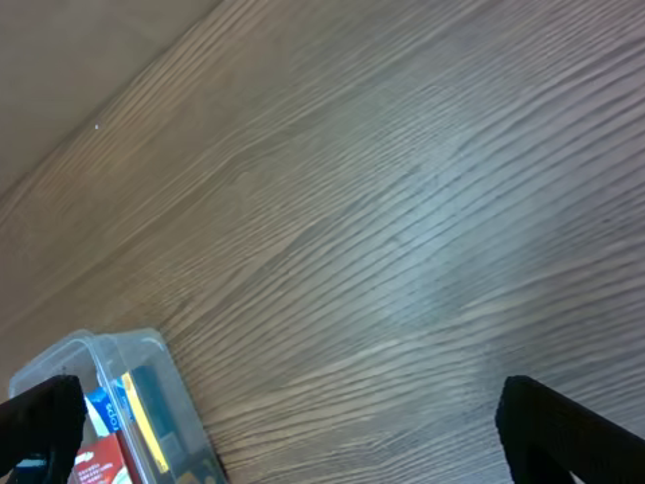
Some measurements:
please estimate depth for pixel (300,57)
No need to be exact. 41 centimeters
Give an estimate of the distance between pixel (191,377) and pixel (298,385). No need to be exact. 12 centimeters
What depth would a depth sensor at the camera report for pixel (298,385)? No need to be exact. 41 centimeters
